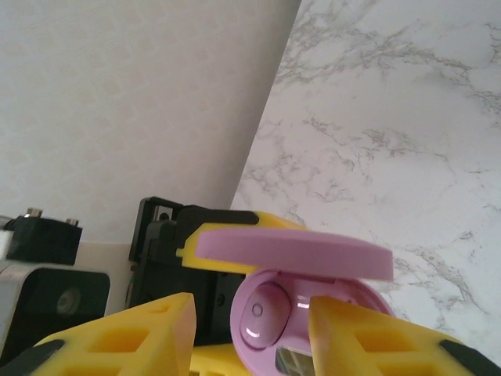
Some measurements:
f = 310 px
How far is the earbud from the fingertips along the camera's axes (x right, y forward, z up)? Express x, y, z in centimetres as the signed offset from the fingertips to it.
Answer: (0.5, 1.3, -0.6)
